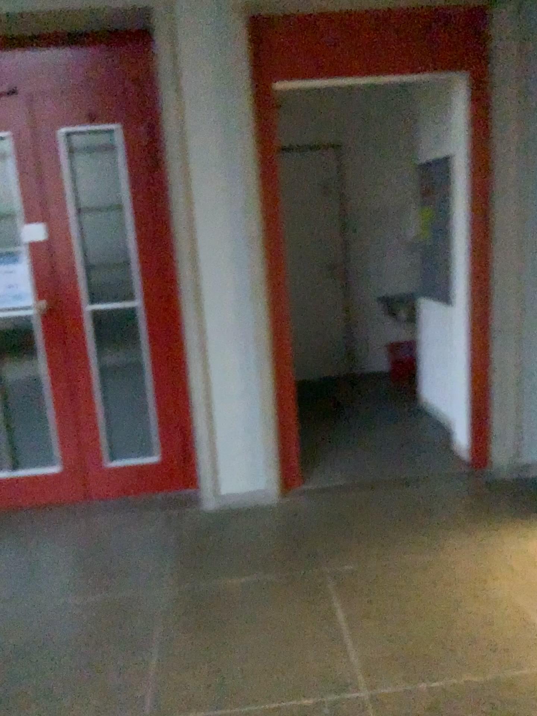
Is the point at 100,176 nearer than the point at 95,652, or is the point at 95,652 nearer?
the point at 95,652

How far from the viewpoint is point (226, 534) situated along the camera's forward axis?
2873 millimetres

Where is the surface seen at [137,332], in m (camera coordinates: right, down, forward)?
(-0.69, -0.09, 3.21)

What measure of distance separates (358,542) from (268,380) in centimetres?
89

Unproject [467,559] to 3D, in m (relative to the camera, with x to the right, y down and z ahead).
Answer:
(0.83, 0.87, 2.50)

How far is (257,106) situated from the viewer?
2.86 metres

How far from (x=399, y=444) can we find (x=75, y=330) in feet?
6.82

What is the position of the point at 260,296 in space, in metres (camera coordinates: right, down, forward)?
(-0.04, -0.27, 3.02)

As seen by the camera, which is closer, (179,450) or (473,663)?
(473,663)

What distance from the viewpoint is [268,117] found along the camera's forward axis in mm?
2889

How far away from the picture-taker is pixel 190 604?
235cm

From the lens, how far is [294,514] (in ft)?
9.88

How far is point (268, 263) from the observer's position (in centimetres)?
301

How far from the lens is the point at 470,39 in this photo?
2908mm

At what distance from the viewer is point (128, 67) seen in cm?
293

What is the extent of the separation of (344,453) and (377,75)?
2.14m

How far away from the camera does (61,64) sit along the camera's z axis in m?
2.90

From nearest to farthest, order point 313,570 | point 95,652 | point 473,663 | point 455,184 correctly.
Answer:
point 473,663 → point 95,652 → point 313,570 → point 455,184

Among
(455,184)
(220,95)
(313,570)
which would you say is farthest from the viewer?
(455,184)

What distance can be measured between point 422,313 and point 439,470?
1369mm

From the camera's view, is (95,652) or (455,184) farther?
(455,184)

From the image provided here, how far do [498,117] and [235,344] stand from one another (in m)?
1.69

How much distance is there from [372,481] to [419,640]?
1.30m
